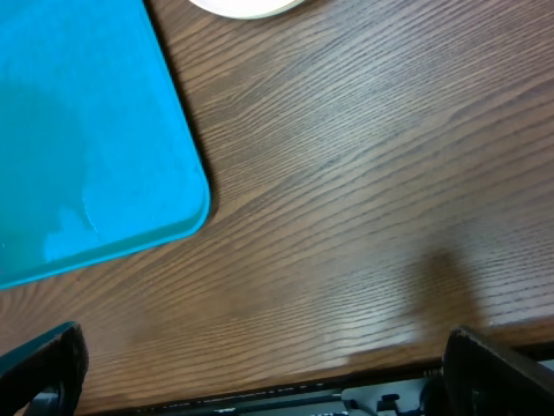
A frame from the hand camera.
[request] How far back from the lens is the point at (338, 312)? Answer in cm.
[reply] 35.8
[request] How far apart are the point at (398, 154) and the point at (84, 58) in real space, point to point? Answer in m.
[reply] 0.327
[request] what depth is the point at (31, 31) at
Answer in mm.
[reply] 392
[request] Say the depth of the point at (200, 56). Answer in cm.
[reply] 34.2
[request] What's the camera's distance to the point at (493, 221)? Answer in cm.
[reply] 29.8
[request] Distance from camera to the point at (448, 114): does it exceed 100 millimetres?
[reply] Yes.
